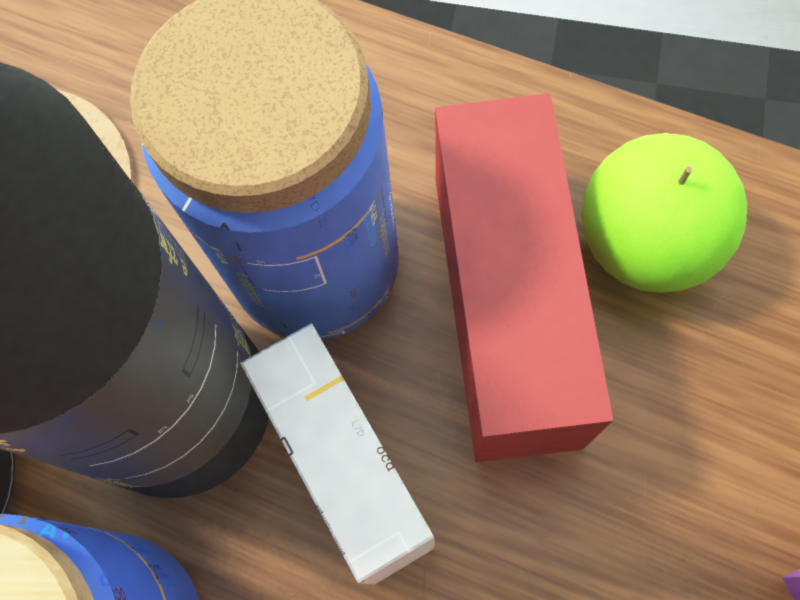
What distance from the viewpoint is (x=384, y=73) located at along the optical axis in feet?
1.313

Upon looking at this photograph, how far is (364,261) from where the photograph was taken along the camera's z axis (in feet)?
0.995

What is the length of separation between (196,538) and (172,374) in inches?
5.03

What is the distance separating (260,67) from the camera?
242 millimetres

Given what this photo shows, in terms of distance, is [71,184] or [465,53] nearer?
[71,184]

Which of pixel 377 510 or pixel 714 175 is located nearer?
pixel 377 510

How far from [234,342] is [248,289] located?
2.1 cm

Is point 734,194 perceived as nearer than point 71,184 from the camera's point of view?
No

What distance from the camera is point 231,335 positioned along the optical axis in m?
0.290

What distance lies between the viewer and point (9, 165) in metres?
0.158

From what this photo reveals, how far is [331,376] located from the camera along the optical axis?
28.1 cm

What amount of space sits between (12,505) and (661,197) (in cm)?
27.3

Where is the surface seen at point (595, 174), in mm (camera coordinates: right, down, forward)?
(75, -48, 342)

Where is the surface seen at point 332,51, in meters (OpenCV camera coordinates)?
(-0.018, -0.068, 0.242)

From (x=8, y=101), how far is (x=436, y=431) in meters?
0.223

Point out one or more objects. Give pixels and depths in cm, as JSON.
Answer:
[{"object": "block", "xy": [517, 280], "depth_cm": 30.2}, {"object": "jar", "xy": [273, 157], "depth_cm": 23.3}]

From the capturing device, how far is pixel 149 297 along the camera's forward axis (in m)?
0.207

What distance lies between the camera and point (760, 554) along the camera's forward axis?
33.0cm
